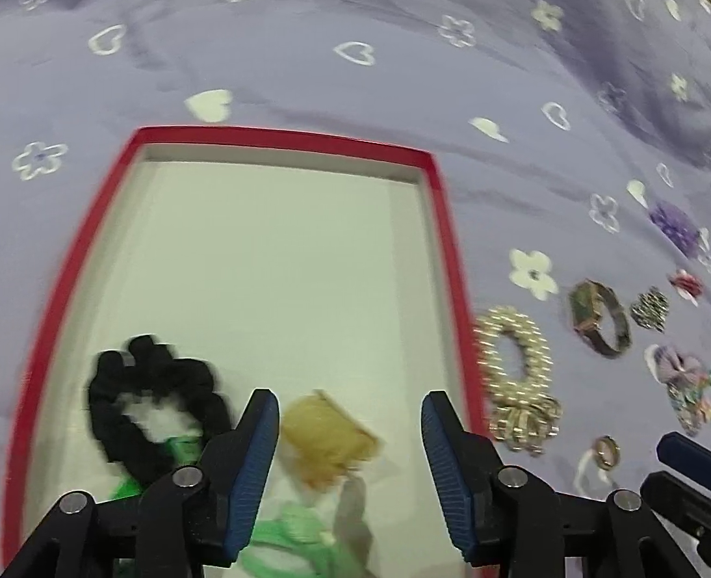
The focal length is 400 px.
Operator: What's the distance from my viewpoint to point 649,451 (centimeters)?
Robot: 21.6 cm
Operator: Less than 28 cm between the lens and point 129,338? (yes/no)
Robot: yes
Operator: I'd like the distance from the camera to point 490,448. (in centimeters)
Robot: 8.8 cm
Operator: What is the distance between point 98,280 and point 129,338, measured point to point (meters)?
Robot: 0.044 m
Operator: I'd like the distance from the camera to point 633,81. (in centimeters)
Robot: 40.4 cm
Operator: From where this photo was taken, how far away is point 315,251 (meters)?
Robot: 0.238 m
